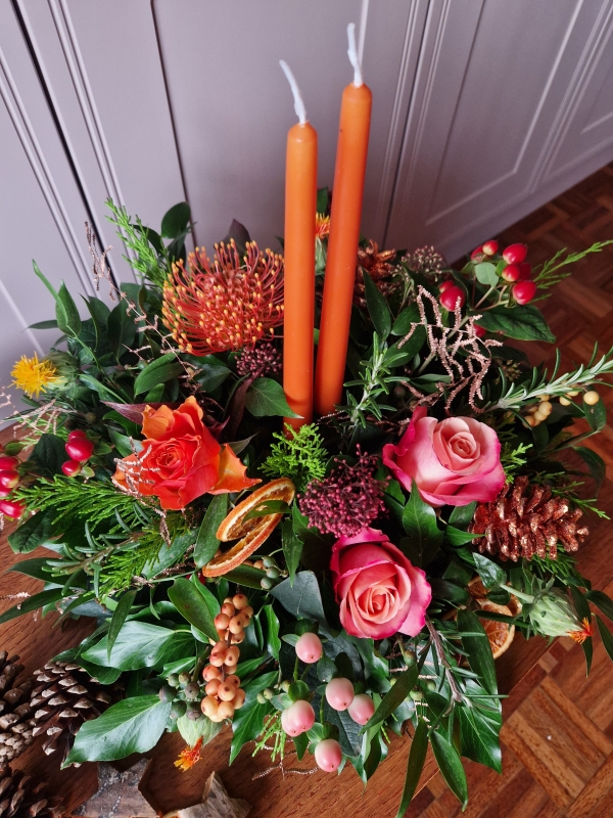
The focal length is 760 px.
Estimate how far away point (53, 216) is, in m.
0.661
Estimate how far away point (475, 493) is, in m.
0.449
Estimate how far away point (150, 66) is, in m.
0.603
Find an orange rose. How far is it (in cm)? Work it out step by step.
Location: (181, 459)
Edge pixels: (125, 457), (258, 481)
Apparent size = sqrt((258 - 125)^2 + (481 - 457)^2) = 135 px
Actual size ≈ 7.5 cm
Distance = focal length * actual size / apparent size = 760 * 7.5 / 135 = 42.2 cm
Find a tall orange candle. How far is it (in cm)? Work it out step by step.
Location: (342, 239)
Edge pixels: (327, 411), (351, 25)
Apparent size = sqrt((351 - 327)^2 + (411 - 25)^2) = 387 px
Actual size ≈ 19.3 cm
Distance = focal length * actual size / apparent size = 760 * 19.3 / 387 = 37.9 cm
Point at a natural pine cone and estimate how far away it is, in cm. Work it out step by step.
Location: (527, 523)
Edge pixels: (471, 523), (587, 530)
Apparent size = sqrt((587 - 471)^2 + (530 - 523)^2) = 116 px
Actual size ≈ 7.4 cm
Distance = focal length * actual size / apparent size = 760 * 7.4 / 116 = 48.5 cm
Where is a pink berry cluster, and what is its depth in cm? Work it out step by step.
Location: (334, 699)
Edge pixels: (316, 634), (333, 771)
Apparent size = sqrt((333 - 316)^2 + (771 - 634)^2) = 138 px
Actual size ≈ 8.0 cm
Distance = focal length * actual size / apparent size = 760 * 8.0 / 138 = 44.1 cm
